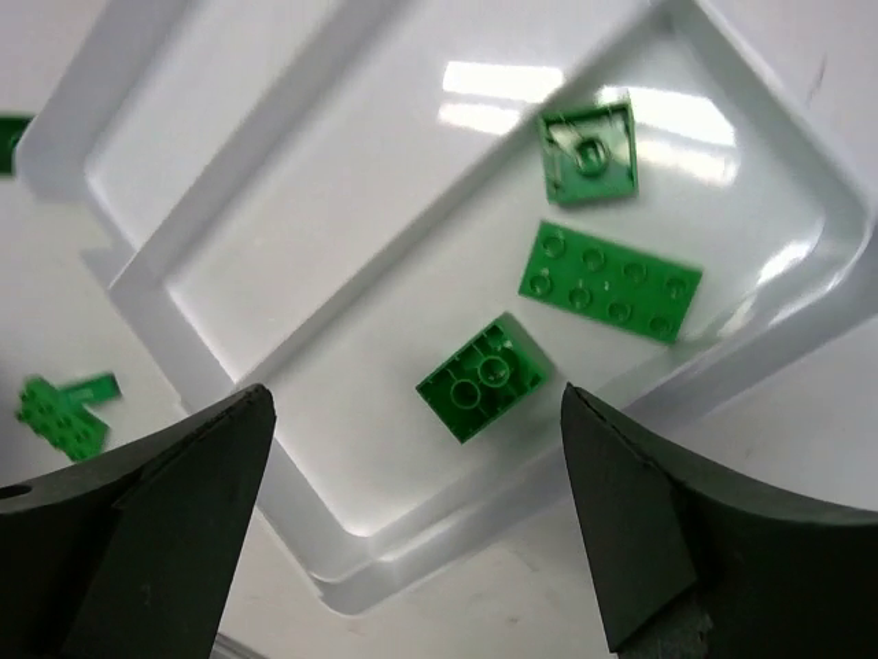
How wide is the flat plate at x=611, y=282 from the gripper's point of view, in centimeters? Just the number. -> 3.0
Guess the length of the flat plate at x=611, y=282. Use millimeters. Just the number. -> 62
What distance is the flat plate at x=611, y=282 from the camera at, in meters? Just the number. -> 0.207
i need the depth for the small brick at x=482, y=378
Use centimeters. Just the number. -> 21.7
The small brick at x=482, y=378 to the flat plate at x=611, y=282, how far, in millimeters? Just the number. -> 63
